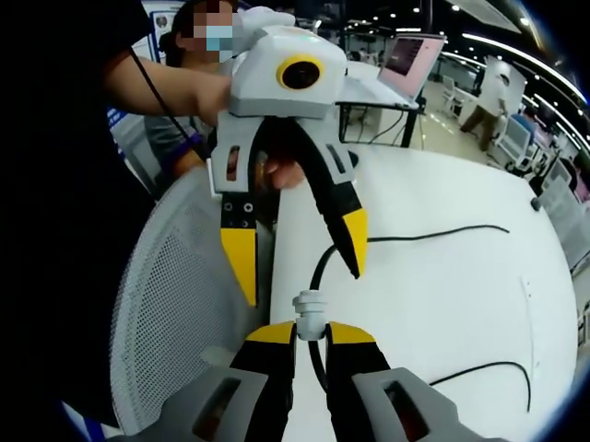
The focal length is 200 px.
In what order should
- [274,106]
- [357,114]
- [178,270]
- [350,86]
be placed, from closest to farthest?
1. [274,106]
2. [178,270]
3. [350,86]
4. [357,114]

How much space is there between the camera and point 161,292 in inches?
6.89

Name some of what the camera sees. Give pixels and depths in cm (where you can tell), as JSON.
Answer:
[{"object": "cable", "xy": [415, 238]}, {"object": "gland", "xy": [308, 315], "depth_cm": 11.3}]

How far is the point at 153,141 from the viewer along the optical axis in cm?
34.3

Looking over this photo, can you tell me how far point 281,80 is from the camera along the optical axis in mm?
86

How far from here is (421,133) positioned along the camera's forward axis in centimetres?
215.2

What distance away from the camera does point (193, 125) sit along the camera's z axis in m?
0.399

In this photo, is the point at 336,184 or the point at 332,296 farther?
the point at 332,296

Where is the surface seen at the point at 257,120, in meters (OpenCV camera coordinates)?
(-0.032, -0.076, 0.118)

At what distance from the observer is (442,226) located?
1.103 feet

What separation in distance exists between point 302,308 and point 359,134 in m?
2.152

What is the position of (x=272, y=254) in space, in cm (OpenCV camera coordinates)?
(-5.8, 4.7, 35.0)

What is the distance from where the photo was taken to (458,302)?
0.242m

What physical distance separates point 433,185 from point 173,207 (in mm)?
538

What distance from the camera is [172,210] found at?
199 mm

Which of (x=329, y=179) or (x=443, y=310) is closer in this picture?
(x=329, y=179)

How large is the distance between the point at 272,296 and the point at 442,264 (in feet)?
0.987

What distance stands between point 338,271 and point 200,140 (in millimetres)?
452
